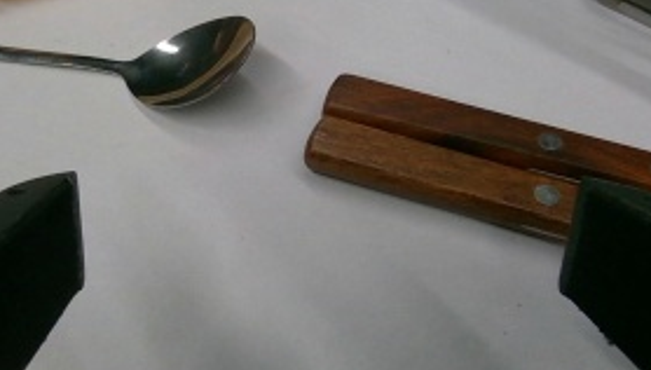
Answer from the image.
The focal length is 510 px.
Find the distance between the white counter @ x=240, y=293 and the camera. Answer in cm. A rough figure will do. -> 13cm
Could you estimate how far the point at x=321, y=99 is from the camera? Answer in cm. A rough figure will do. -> 16cm
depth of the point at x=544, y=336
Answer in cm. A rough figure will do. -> 12cm
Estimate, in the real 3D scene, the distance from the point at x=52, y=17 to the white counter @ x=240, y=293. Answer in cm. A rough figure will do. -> 14cm
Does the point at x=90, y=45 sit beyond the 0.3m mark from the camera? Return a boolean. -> false
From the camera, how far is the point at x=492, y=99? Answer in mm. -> 159mm
